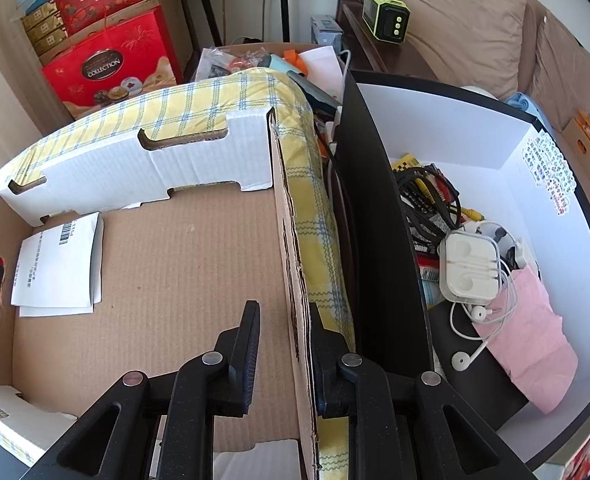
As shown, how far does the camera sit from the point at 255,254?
153 millimetres

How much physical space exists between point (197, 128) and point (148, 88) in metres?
0.465

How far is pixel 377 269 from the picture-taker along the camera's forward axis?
6.42 inches

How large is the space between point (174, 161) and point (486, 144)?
0.356 meters

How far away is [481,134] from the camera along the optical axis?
0.248 m

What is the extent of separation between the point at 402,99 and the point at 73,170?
0.947ft

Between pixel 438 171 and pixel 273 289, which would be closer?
pixel 273 289

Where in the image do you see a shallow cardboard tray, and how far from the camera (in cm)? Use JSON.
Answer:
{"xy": [181, 298], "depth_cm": 14.0}

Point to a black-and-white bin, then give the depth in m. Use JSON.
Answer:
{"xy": [370, 213], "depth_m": 0.177}

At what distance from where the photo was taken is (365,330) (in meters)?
0.183

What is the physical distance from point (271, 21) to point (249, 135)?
89.5cm

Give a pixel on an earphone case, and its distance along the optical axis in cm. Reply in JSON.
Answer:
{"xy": [472, 269], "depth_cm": 18.2}

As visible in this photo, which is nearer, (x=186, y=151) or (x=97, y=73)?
(x=186, y=151)

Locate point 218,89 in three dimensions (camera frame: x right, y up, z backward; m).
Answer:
(-0.076, 0.155, -0.230)

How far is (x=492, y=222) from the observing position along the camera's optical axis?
0.232 metres

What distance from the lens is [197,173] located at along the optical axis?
0.151 metres

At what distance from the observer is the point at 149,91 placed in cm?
49.0

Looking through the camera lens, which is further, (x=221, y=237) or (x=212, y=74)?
(x=212, y=74)

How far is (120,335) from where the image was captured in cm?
12.6

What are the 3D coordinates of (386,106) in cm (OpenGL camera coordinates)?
(9.4, 13.3, -22.9)
